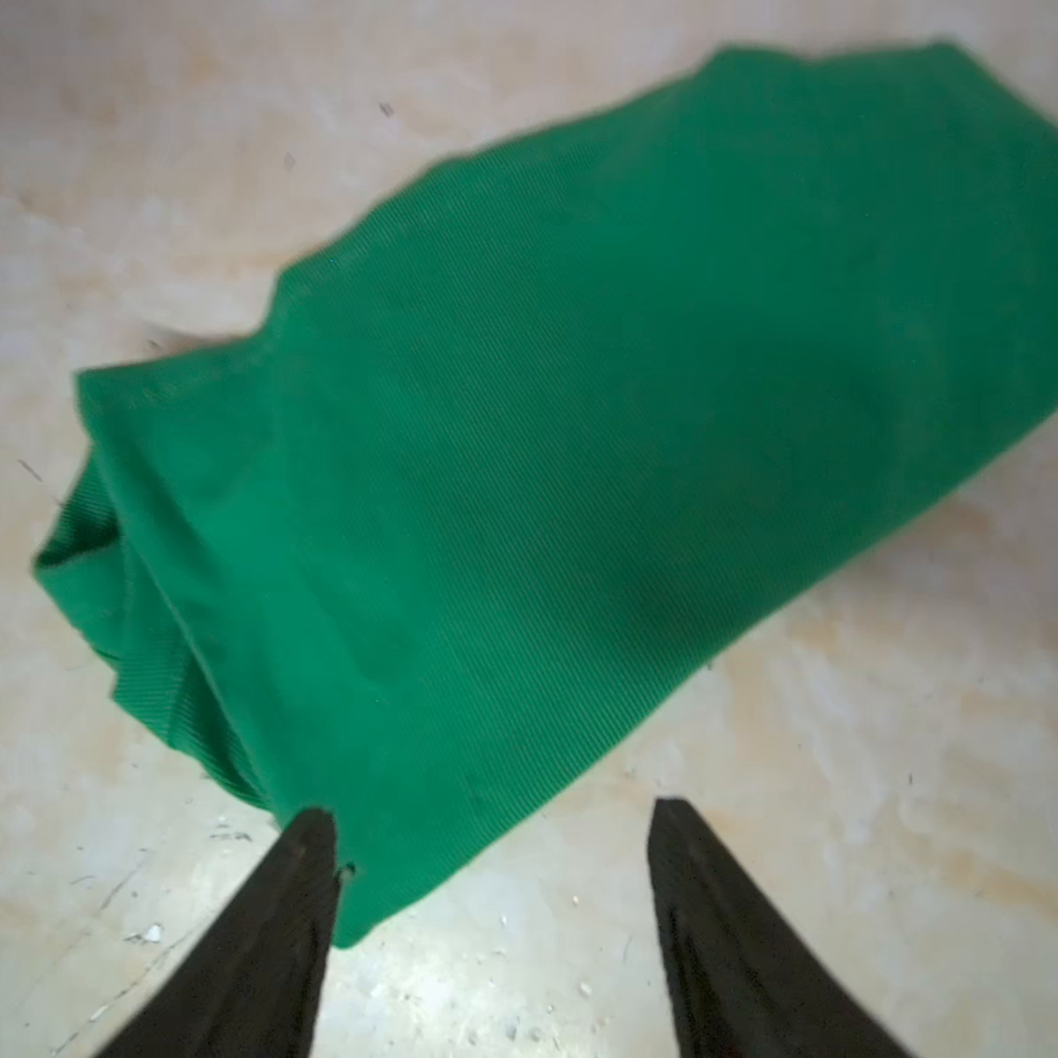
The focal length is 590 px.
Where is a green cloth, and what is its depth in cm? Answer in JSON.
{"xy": [672, 343], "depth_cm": 19.7}
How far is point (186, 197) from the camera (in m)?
0.27
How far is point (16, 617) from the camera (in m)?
0.25
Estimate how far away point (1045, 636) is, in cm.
19.9
